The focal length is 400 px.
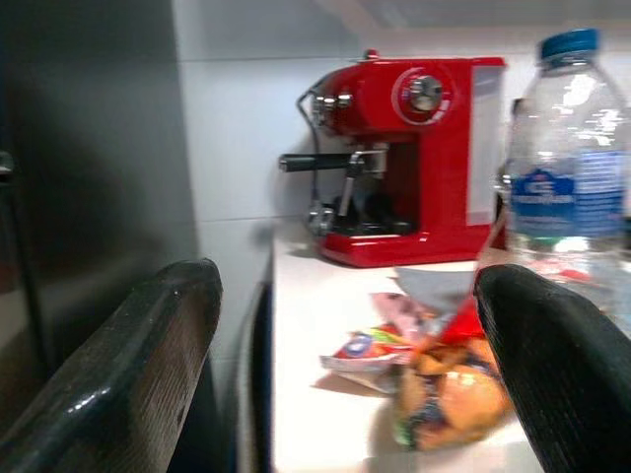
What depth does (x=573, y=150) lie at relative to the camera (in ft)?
0.686

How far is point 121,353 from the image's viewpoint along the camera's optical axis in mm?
60

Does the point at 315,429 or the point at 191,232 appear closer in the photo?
the point at 315,429

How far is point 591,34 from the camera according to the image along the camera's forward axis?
216 mm

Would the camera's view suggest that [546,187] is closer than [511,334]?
No

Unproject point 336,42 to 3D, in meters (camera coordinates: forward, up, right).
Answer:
(0.698, 0.342, 0.033)

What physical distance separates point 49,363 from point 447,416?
0.719 ft

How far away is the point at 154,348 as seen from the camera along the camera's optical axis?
6.3 centimetres

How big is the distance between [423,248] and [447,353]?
1.156 feet

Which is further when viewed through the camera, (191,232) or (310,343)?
(191,232)

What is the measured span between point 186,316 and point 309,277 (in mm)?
440

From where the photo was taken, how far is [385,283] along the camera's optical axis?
1.586 feet

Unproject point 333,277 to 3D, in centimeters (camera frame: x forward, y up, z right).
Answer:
(51.2, -5.2, 2.0)

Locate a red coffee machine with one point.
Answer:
[405,159]

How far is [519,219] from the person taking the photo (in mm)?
233

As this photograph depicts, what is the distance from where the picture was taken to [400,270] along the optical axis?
0.518 metres

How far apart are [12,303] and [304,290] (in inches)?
11.87

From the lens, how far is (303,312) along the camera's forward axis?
1.305 feet
